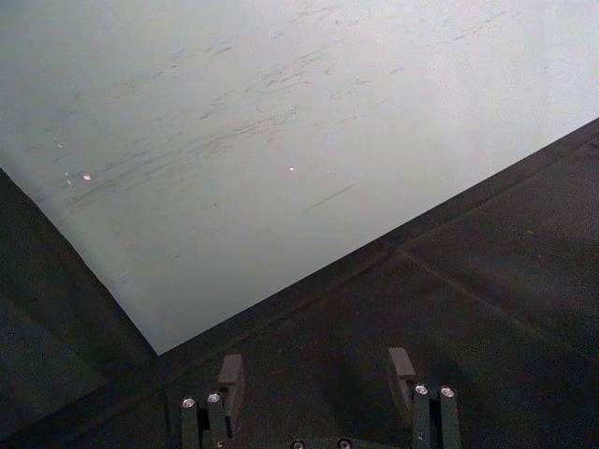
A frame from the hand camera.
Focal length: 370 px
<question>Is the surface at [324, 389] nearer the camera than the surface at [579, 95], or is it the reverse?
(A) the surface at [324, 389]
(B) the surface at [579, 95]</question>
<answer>(A) the surface at [324, 389]</answer>
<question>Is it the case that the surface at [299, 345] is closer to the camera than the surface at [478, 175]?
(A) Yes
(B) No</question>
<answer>(A) Yes</answer>
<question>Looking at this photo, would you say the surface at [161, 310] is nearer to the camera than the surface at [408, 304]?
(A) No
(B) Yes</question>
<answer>(A) No</answer>
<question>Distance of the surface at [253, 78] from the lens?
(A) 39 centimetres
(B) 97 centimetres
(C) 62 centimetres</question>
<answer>(C) 62 centimetres</answer>
